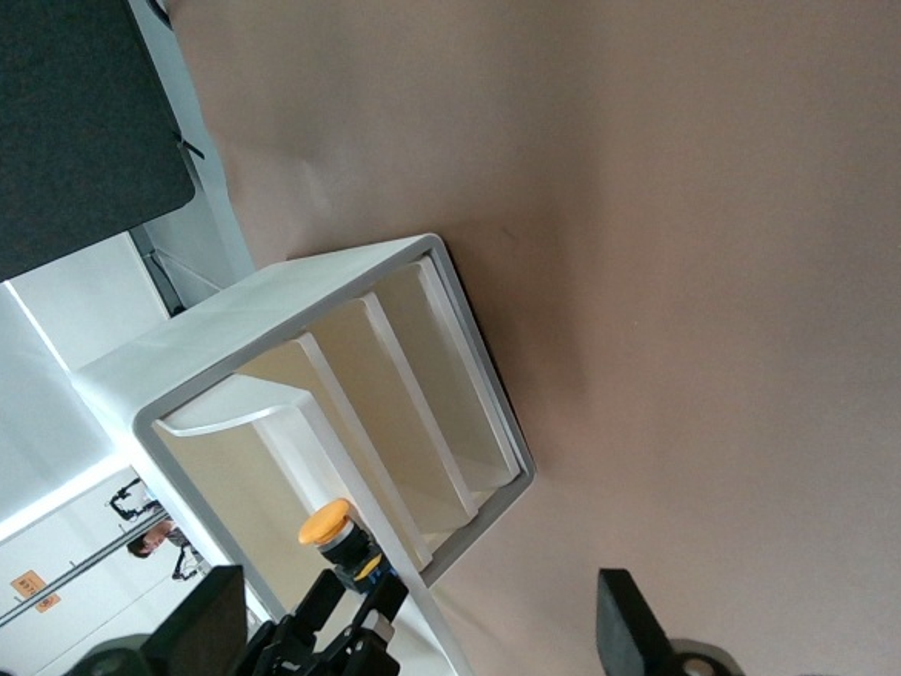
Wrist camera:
the yellow button located at <328, 521> left/right of gripper = left
the yellow button located at <328, 521> approach depth from the gripper tips = 209mm
